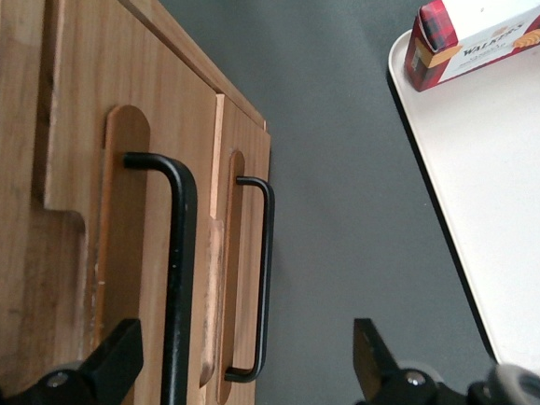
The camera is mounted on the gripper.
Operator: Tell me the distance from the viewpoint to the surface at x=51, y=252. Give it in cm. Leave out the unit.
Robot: 13.0
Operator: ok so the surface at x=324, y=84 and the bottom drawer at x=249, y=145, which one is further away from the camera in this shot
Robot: surface at x=324, y=84
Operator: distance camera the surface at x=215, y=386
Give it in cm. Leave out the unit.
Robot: 28.3
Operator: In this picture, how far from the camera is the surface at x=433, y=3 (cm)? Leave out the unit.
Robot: 28.8
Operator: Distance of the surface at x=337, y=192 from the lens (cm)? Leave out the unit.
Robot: 40.7
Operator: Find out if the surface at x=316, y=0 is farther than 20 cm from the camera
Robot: Yes
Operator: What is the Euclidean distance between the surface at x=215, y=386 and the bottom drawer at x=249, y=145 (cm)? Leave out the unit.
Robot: 20.9
